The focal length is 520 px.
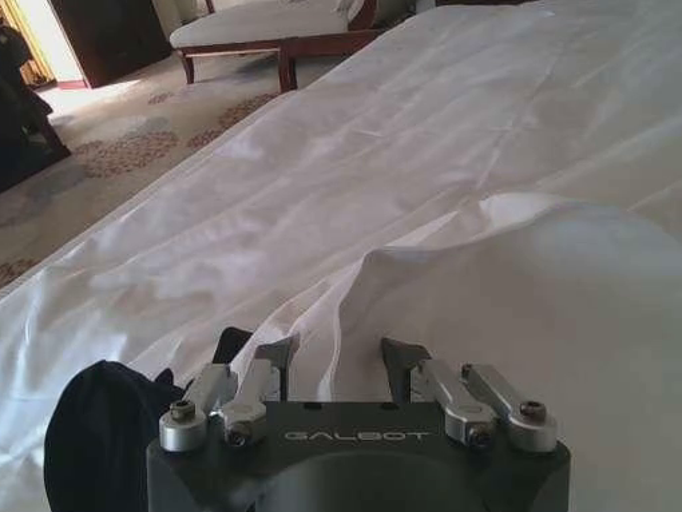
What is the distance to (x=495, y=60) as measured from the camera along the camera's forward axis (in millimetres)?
1007

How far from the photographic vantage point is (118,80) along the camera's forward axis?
4.508 meters

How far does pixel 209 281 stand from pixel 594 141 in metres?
0.531

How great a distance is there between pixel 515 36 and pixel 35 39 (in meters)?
4.714

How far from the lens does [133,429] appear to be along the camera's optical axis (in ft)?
1.201

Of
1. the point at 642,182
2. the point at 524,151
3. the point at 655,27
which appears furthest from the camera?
the point at 655,27

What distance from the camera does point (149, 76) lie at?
4.381 meters

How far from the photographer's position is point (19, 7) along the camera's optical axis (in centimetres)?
424.7

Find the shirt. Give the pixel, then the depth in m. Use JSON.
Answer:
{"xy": [106, 440], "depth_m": 0.359}

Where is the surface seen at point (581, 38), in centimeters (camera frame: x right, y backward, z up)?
(46.7, -102.3, 42.5)

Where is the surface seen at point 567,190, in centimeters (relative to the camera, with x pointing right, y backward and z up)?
(26.4, -62.1, 7.7)

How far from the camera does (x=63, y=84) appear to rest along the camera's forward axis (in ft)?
15.124

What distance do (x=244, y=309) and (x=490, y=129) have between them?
462 mm

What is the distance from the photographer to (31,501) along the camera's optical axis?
416 millimetres

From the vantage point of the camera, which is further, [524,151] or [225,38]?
[225,38]

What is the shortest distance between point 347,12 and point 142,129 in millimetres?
1448

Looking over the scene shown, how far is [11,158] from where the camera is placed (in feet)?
9.845

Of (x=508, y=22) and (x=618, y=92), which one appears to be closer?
(x=618, y=92)
